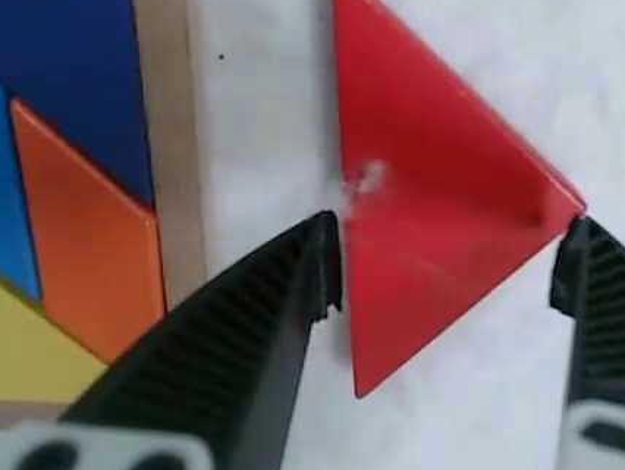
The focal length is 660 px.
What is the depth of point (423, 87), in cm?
12.7
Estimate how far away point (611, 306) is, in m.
0.100
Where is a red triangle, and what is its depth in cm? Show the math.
Pixel: (457, 201)
Endpoints: (346, 180), (554, 170)
Apparent size = √((554 - 346)² + (180 - 170)²) = 208 px
True size ≈ 4.2 cm
Distance from the camera = focal length · true size / apparent size = 660 · 4.2 / 208 = 13.3 cm
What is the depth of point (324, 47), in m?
0.131
